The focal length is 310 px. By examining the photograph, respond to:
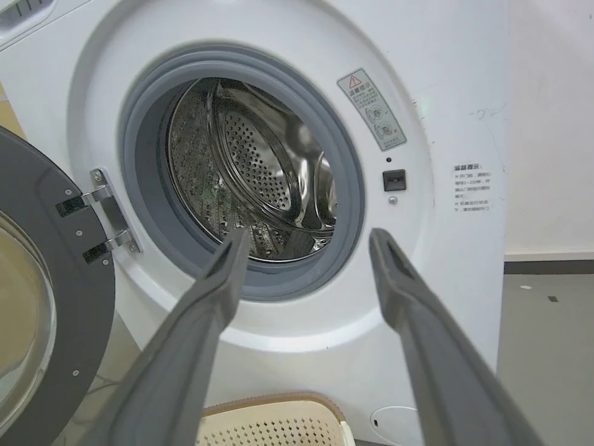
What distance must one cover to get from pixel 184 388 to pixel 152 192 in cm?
44.2

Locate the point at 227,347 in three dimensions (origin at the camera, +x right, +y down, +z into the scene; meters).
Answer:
(-0.115, 0.204, 0.503)

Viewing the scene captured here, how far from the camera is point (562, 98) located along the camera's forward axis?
1.973 feet

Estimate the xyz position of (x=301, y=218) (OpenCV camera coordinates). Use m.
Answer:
(0.012, -0.013, 0.811)

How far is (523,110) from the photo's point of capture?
2.083 feet

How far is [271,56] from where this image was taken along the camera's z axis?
0.969 feet

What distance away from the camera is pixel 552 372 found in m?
0.55

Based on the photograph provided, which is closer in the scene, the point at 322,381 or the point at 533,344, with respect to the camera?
the point at 322,381

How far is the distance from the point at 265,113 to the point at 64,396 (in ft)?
2.04

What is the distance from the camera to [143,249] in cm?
49.1

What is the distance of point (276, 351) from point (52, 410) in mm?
318

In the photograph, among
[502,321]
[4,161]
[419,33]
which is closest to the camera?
[419,33]

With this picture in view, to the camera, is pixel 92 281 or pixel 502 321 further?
pixel 502 321

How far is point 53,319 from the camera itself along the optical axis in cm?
40.4

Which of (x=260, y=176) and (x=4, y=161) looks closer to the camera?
(x=4, y=161)

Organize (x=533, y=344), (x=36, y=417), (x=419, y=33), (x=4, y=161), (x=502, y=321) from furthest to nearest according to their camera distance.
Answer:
1. (x=502, y=321)
2. (x=533, y=344)
3. (x=36, y=417)
4. (x=4, y=161)
5. (x=419, y=33)

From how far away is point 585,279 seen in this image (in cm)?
72.5

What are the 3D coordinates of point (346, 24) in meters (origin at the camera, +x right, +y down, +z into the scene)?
(0.042, -0.169, 0.255)

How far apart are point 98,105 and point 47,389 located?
0.39m

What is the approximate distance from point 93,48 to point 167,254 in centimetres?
28.4

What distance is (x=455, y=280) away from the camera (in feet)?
1.04

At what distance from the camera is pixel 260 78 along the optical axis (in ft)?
0.98

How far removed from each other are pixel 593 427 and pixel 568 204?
1.528 feet
